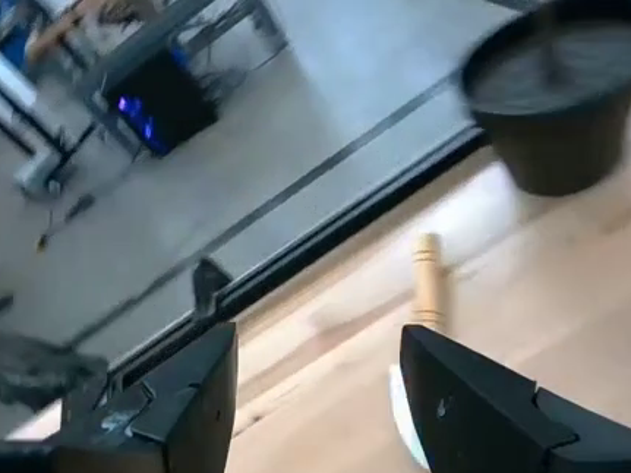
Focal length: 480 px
> What distance is the point at (428, 284) from the camera at?
14.7in
> How far should the hand move laterally to line up with the point at (428, 284)?
Right 4.4in
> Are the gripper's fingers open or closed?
The gripper's fingers are open, with a gap between them.
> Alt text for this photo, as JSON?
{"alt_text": "Blurry, tilted view past two dark gripper fingers of a wooden-handled object and a dark pot on a light wood surface"}
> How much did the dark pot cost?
Can't tell from the photo.
